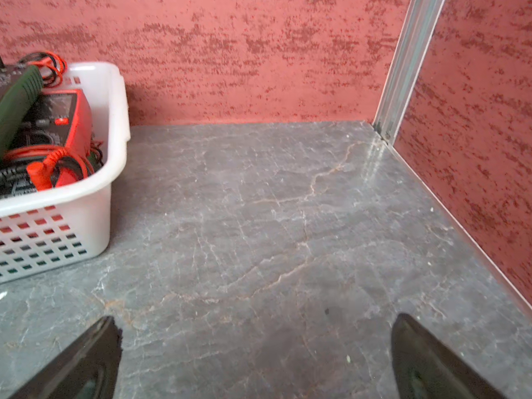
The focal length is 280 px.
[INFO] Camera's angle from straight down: 47°
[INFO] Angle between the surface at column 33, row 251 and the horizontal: 76°
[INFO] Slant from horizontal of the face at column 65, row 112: 3°
